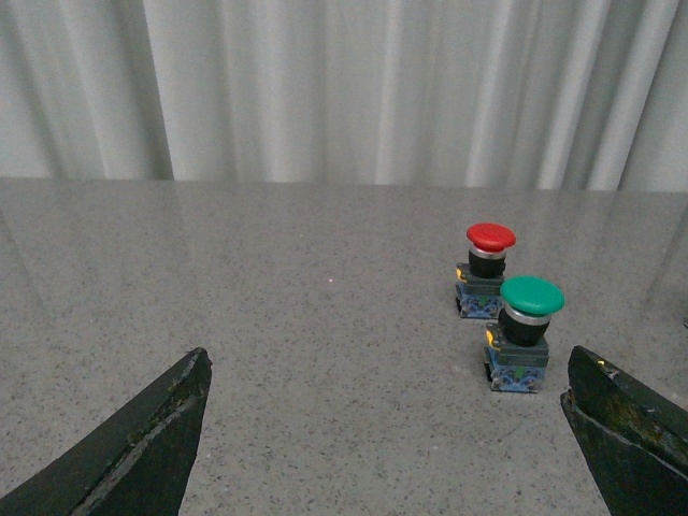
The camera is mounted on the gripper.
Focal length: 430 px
Question: Along the approach direction, how far is the green button at (531, 295) past the fingertips (inches)? Answer in JSON.
Answer: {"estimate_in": 5.4}

Question: What about the red button at (490, 237), within 5 inches of the jaw tips? Answer in JSON.
Answer: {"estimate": false}

